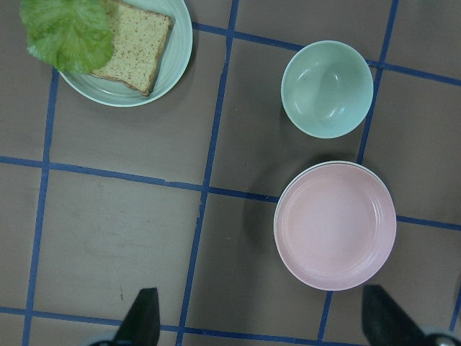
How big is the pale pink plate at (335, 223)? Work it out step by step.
Real span: about 21.0 cm
Edge pixels: (334, 161), (334, 290)
Span in pixels = 290 - 161 = 129 px
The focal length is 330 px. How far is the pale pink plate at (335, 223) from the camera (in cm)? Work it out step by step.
Distance from the camera = focal length * real span / span in pixels = 330 * 21.0 / 129 = 53.7 cm
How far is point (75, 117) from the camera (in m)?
0.50
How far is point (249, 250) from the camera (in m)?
0.55
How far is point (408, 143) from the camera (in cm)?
55.7
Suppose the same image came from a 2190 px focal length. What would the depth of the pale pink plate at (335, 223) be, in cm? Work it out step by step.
Distance from the camera = focal length * real span / span in pixels = 2190 * 21.0 / 129 = 356.5 cm
